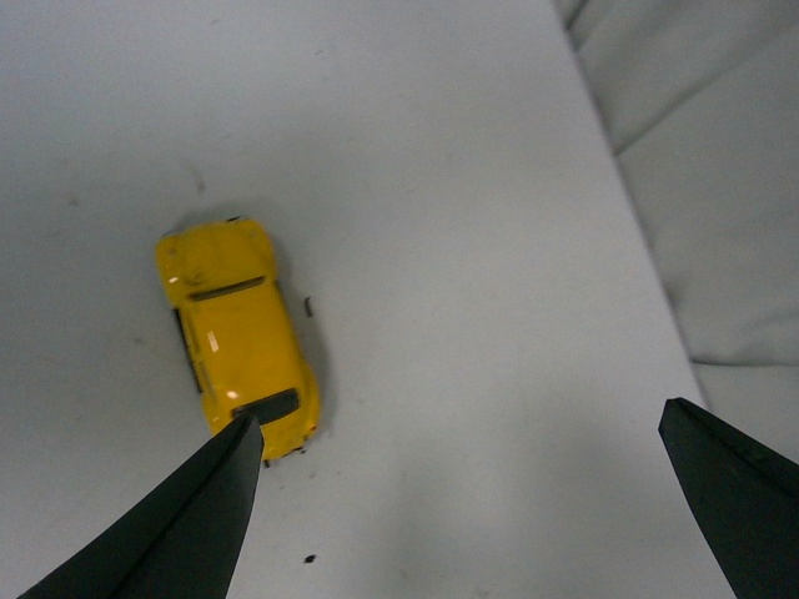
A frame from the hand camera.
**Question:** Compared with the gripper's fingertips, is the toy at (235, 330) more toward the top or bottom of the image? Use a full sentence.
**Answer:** The toy at (235, 330) is nearer the top of the image than the gripper's fingertips.

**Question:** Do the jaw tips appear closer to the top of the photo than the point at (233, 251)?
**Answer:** No.

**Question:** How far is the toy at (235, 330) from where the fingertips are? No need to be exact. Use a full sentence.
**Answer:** The toy at (235, 330) is located 5in from the end effector's fingertips.

